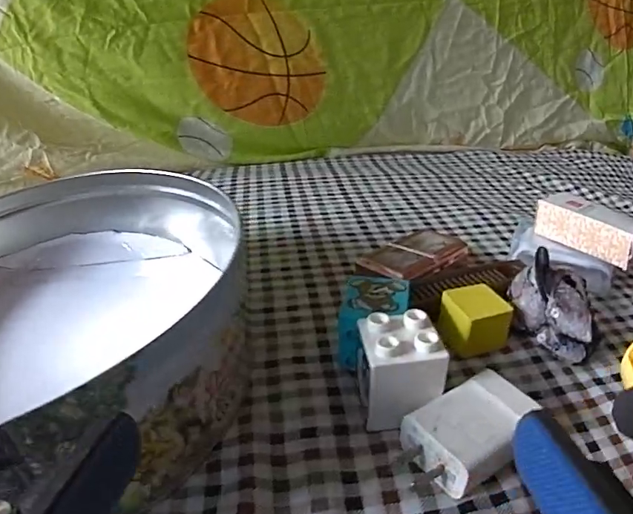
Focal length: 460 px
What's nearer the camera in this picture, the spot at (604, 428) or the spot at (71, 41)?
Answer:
spot at (604, 428)
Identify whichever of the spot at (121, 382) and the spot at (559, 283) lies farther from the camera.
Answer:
spot at (559, 283)
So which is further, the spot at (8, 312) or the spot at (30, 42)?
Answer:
spot at (30, 42)
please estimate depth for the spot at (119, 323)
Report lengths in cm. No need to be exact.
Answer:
25
